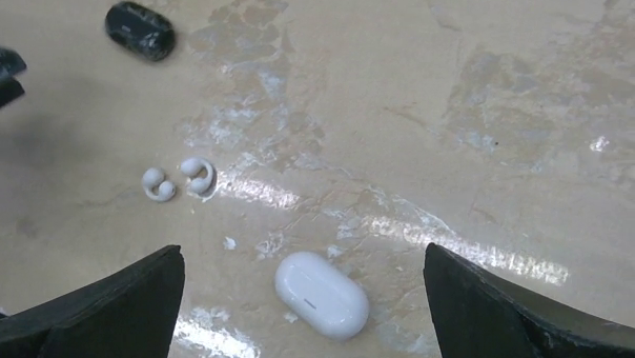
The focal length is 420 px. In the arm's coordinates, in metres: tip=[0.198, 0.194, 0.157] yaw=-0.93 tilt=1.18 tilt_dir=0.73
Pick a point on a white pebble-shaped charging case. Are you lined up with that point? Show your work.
White pebble-shaped charging case: pixel (322, 294)
Going straight down, the gripper lands at: (346, 287)
Gap right in the image ≈ -0.015 m
Gap up in the image ≈ -0.004 m
Image right, in the arm's axes = (cos(yaw), sin(yaw)) = (cos(-0.93), sin(-0.93)) = (0.598, -0.802)
Image up, in the arm's axes = (-sin(yaw), cos(yaw)) = (0.802, 0.598)
Move = gap right * image right + gap up * image up = -0.015 * (0.598, -0.802) + (-0.004) * (0.802, 0.598) = (-0.012, 0.010) m
Target = tip + move = (0.198, 0.194) + (-0.012, 0.010) = (0.186, 0.204) m
Length of the move = sqrt((-0.012)^2 + 0.010^2) = 0.016 m
Lined up (within 0.02 m)? 0.016 < 0.02, so yes
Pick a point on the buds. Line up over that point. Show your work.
Buds: pixel (198, 176)
Going straight down, the gripper lands at: (346, 287)
Gap right in the image ≈ -0.116 m
Gap up in the image ≈ 0.089 m
Image right, in the arm's axes = (cos(yaw), sin(yaw)) = (cos(-0.93), sin(-0.93)) = (0.598, -0.802)
Image up, in the arm's axes = (-sin(yaw), cos(yaw)) = (0.802, 0.598)
Move = gap right * image right + gap up * image up = -0.116 * (0.598, -0.802) + 0.089 * (0.802, 0.598) = (0.002, 0.146) m
Target = tip + move = (0.198, 0.194) + (0.002, 0.146) = (0.200, 0.340) m
Length of the move = sqrt(0.002^2 + 0.146^2) = 0.146 m
Lined up before the move (within 0.02 m)? 0.146 >= 0.02, so no
